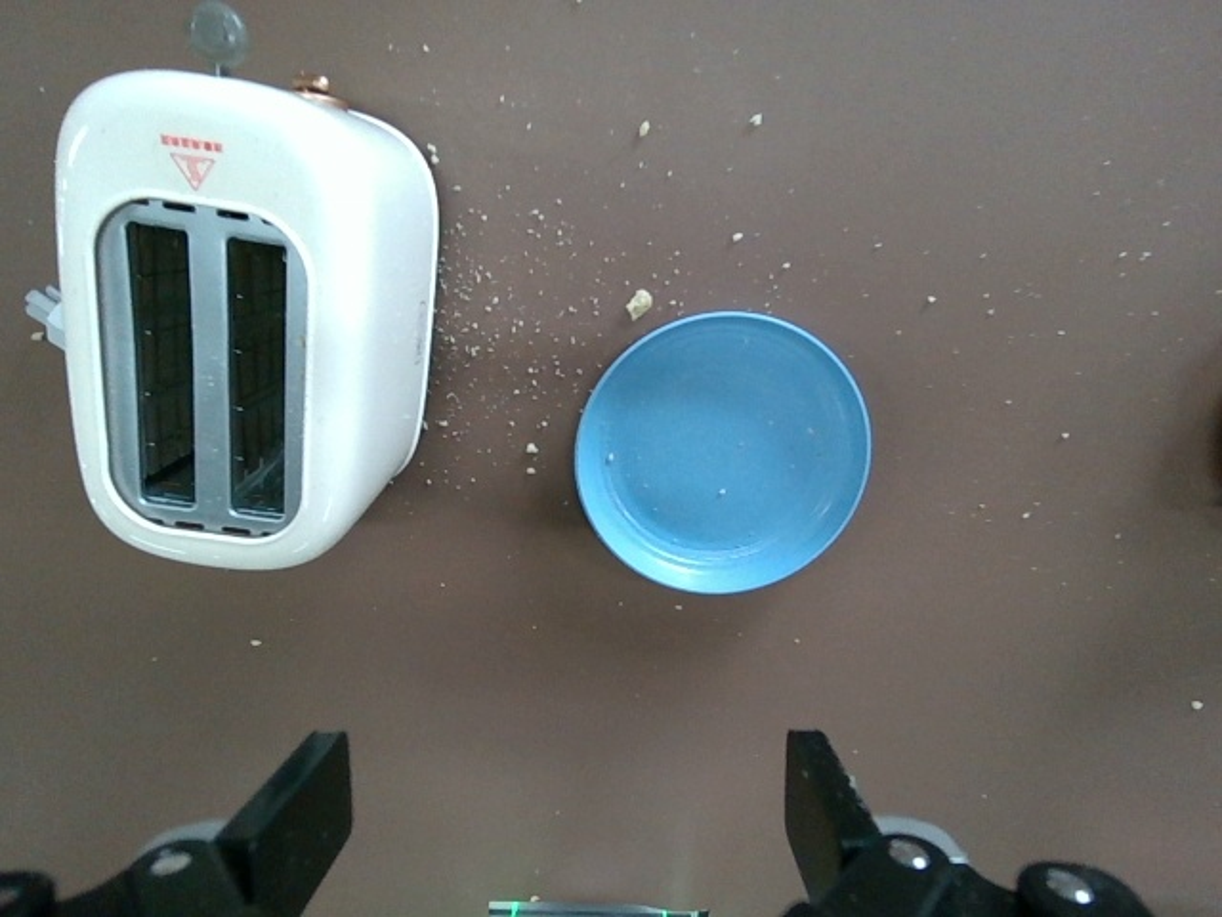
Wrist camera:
> Estimate the boxy white toaster's real width, not how big it looks in the image. Tell me briefly.
Close to 7.3 inches.
> which of the boxy white toaster and the blue plate does the camera see from farther away
Answer in a sentence.
That's the blue plate.
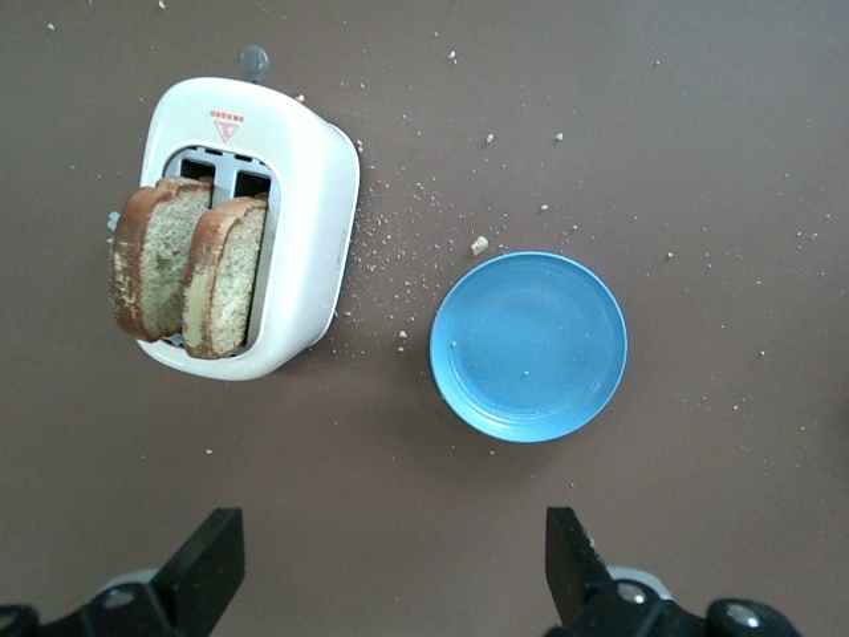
> which of the blue plate and the slice at (x=161, y=215) does the camera see from farther away
Answer in a sentence.
That's the blue plate.
